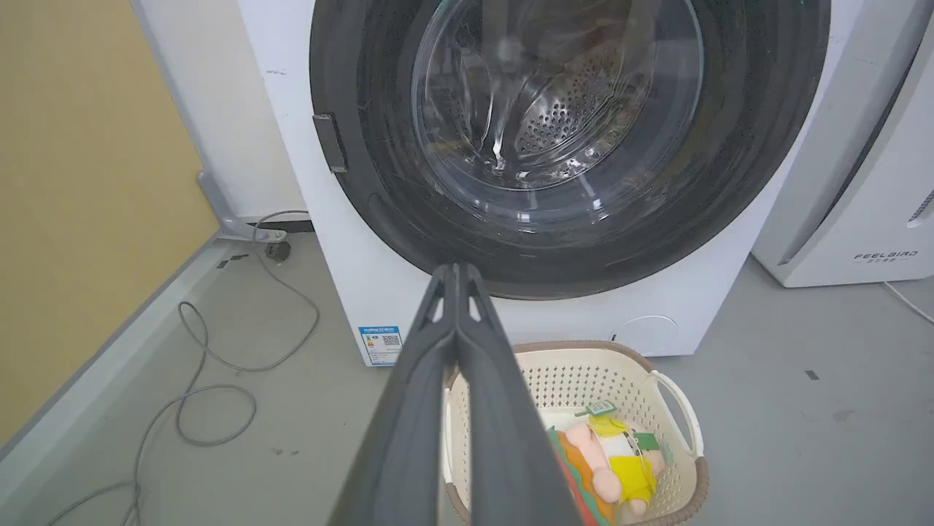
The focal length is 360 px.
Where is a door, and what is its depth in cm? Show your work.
Pixel: (365, 183)
Edges: (324, 150), (788, 150)
Size in the image = 788 - 324 = 464 px
Real size ≈ 48.1 cm
Distance from the camera = focal length · real size / size in the image = 360 · 48.1 / 464 = 37.3 cm
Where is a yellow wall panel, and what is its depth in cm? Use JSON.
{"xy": [80, 205], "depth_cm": 66.8}
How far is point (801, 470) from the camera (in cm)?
49.7
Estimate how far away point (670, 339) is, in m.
0.610
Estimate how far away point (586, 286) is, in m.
0.471
